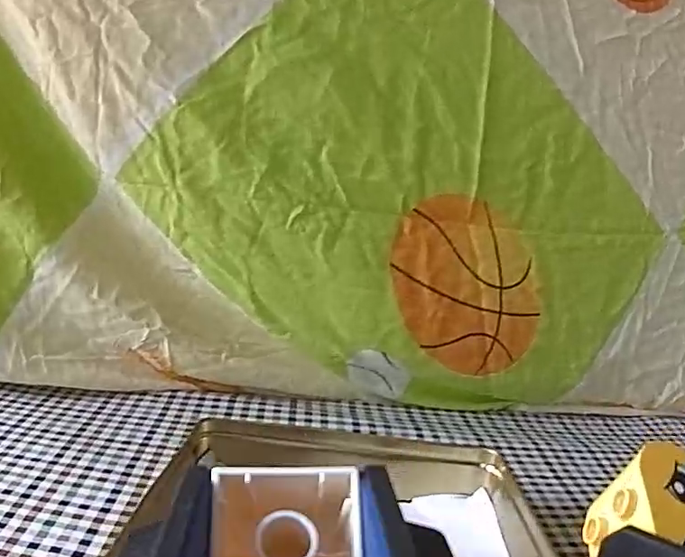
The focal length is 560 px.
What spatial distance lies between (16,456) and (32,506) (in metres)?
0.070

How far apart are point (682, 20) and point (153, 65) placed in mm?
559

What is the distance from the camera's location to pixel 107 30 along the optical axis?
39.5 cm

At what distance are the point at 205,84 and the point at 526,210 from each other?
0.298m

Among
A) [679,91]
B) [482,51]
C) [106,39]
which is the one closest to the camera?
[106,39]

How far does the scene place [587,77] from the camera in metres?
0.477

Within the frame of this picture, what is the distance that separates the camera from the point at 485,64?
457mm

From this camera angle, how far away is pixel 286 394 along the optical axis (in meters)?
0.507

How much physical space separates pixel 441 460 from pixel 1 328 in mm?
384

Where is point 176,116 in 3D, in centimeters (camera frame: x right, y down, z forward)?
(-13.1, -13.3, 41.9)

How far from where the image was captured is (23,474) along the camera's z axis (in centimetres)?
31.0

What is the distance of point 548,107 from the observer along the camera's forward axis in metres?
0.474

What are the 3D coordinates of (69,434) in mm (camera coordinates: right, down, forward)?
(-212, 119, 379)

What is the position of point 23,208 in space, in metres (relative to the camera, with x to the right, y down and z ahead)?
(-0.271, -0.068, 0.417)

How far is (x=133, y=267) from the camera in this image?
1.485ft

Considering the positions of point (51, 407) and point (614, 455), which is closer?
point (51, 407)

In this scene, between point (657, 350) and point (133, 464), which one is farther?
point (657, 350)

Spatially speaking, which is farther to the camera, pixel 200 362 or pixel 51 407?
pixel 200 362

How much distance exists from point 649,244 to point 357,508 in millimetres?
523

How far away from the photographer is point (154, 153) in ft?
1.397

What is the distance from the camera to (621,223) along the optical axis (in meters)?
0.504

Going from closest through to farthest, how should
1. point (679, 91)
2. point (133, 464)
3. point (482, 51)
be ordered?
1. point (133, 464)
2. point (482, 51)
3. point (679, 91)

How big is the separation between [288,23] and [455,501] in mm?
384
